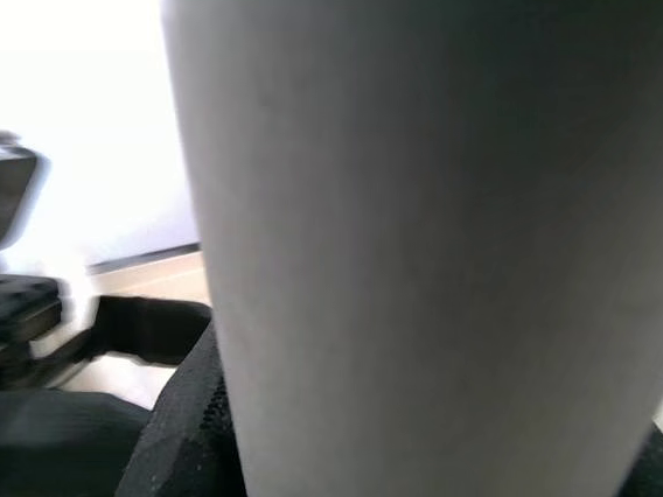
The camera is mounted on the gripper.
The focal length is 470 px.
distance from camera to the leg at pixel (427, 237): 4.5 centimeters
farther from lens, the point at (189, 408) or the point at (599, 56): the point at (189, 408)
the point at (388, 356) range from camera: 5.1 centimeters
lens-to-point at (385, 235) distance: 4.6 centimeters
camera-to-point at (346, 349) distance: 5.2 centimeters
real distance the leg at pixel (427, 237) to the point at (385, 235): 0.4 centimeters
